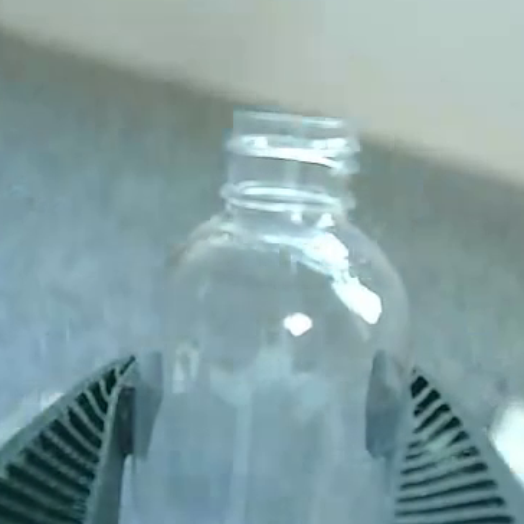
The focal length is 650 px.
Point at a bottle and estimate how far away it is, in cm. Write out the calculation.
Pixel: (272, 398)
Opposite edges: (165, 343), (410, 368)
Size in pixels = sqrt((410 - 165)^2 + (368 - 343)^2) = 246 px
True size: about 4.9 cm
Distance = focal length * true size / size in pixels = 650 * 4.9 / 246 = 12.9 cm
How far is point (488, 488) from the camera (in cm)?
10.8
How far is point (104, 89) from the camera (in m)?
0.536
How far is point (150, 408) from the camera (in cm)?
13.2
